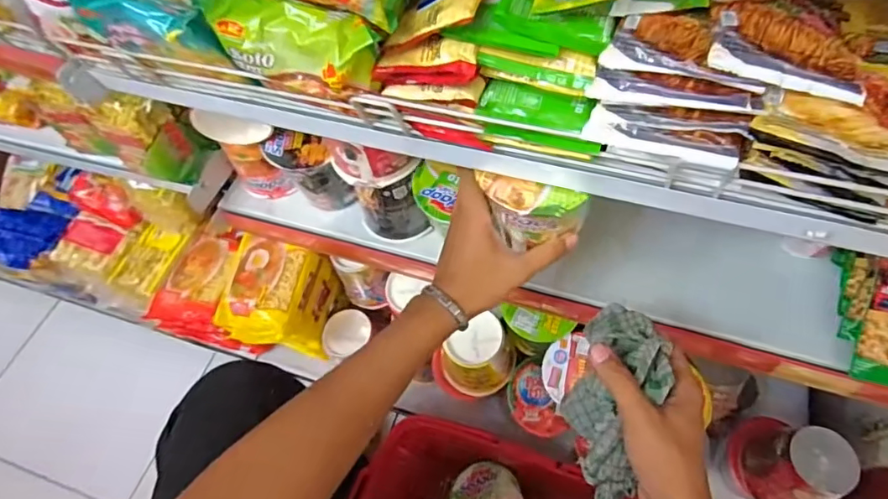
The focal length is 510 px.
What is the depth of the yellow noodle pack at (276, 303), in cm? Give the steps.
Opposite edges: (227, 278), (336, 308)
True size: about 16.2 cm
Size in pixels = sqrt((336 - 227)^2 + (308 - 278)^2) = 113 px
Depth = focal length * true size / size in pixels = 510 * 16.2 / 113 = 73.1 cm
